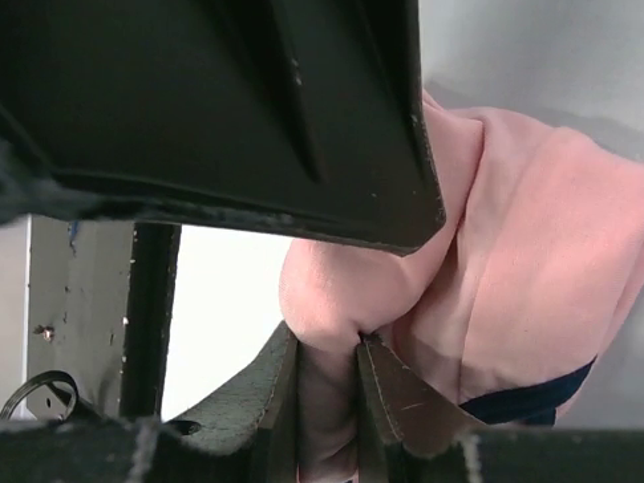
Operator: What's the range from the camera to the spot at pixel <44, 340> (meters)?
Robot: 0.316 meters
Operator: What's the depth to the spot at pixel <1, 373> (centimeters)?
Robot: 38.4 centimeters
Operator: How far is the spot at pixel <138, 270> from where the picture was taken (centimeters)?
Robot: 25.6 centimeters
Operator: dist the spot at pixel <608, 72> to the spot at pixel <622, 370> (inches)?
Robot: 2.7 inches
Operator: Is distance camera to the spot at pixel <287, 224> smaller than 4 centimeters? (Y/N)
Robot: N
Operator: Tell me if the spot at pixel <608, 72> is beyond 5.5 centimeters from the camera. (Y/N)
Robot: Y
